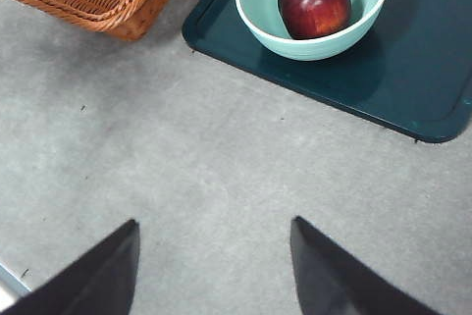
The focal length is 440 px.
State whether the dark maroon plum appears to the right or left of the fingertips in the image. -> right
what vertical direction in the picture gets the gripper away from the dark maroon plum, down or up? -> down
